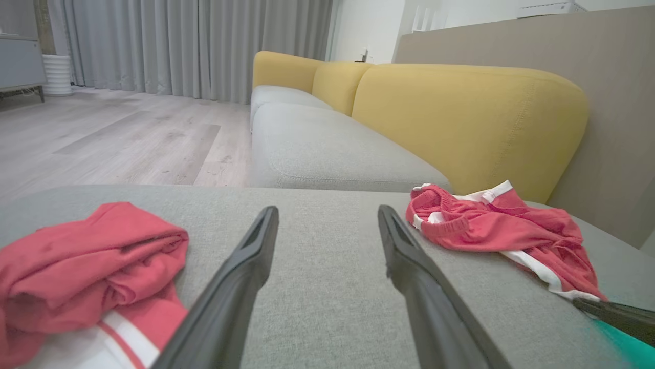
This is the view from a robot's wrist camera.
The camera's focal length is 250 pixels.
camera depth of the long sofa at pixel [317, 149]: 0.702 metres
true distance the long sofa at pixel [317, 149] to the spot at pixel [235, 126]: 1.745 metres
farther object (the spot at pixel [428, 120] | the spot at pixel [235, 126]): the spot at pixel [235, 126]
